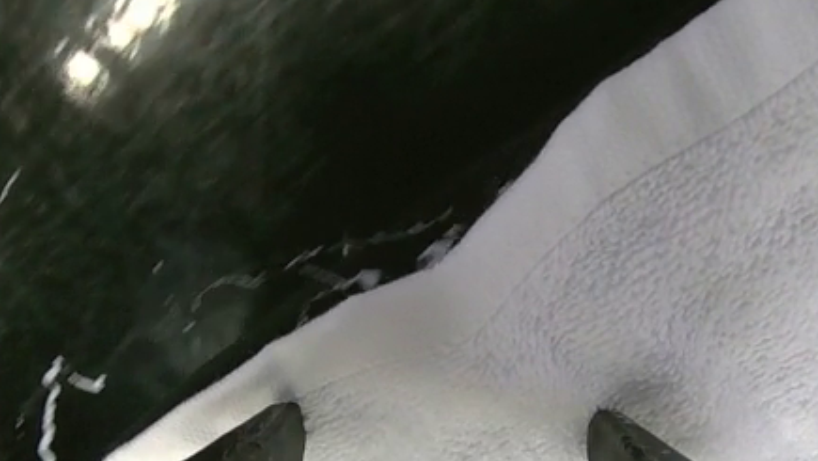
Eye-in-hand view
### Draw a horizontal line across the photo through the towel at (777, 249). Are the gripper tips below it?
Yes

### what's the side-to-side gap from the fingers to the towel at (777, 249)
Right 2.3 inches

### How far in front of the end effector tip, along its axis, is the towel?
Around 0.5 inches

